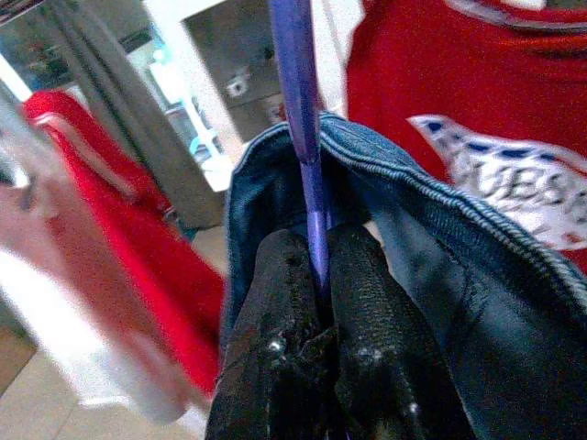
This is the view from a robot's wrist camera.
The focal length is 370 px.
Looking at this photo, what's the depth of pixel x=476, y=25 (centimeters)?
About 28.4 cm
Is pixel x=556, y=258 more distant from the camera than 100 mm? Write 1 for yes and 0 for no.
0
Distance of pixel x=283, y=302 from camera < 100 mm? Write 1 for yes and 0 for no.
1
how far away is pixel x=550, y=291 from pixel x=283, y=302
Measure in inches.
About 1.9 in
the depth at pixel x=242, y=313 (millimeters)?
About 68 mm
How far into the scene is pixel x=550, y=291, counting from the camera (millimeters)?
About 68 mm
